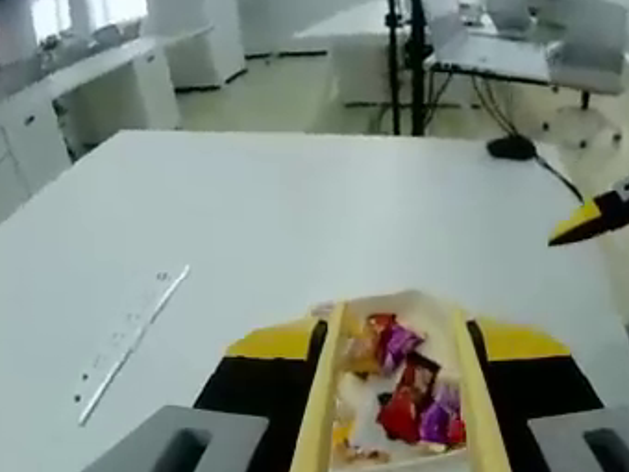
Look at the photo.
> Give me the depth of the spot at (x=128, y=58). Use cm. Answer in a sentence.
The z-distance from the camera to the spot at (x=128, y=58) is 249.6 centimeters.
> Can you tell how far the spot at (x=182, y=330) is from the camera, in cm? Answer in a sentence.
The camera is separated from the spot at (x=182, y=330) by 47.0 centimeters.
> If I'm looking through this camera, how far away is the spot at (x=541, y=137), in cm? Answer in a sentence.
In this image, the depth of the spot at (x=541, y=137) is roughly 218.1 centimeters.
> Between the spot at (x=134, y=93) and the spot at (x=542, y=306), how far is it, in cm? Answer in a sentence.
The estimated distance from the spot at (x=134, y=93) to the spot at (x=542, y=306) is 300.3 centimeters.
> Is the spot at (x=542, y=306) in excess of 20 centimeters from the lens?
Yes
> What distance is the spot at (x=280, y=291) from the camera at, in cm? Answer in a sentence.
Relative to the camera, the spot at (x=280, y=291) sits at a depth of 50.5 centimeters.
